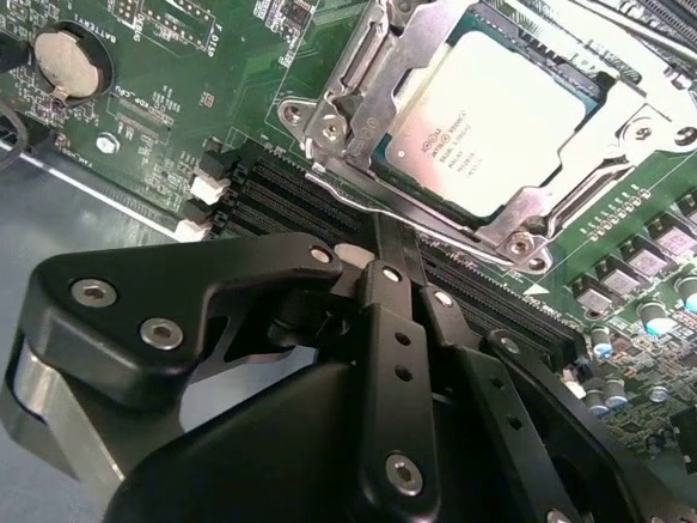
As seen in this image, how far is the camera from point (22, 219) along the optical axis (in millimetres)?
155

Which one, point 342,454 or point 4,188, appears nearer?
point 342,454

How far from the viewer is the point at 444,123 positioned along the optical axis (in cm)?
13.1

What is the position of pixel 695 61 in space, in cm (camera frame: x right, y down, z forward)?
(8.5, -4.9, 11.4)

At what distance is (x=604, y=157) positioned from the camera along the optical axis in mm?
132

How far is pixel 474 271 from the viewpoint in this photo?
0.560 ft

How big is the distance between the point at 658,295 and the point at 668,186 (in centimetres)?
4.4

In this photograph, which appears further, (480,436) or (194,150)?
(194,150)

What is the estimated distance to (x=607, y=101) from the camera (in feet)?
0.39

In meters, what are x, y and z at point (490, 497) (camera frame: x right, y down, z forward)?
(0.022, 0.037, 0.073)

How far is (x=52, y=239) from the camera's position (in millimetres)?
156

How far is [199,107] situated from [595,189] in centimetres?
12.4

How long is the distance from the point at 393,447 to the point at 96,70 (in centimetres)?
14.2

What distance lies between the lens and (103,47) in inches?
5.72

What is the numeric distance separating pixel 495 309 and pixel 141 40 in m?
0.15

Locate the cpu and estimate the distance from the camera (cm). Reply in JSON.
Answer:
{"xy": [489, 117], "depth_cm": 12.7}

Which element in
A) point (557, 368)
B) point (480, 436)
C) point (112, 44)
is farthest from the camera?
point (557, 368)

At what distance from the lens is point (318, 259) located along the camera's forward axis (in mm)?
110
